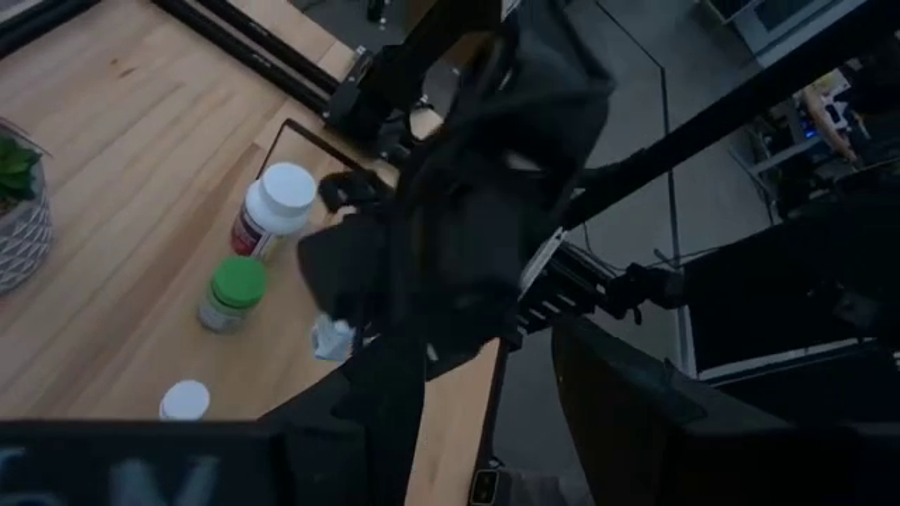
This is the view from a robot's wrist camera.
Give the coordinates of the potted green plant relative to where the fingertips meet when the gripper is closed, in millimeters, camera axes x right, y down, z forward. (-361, -41, 261)
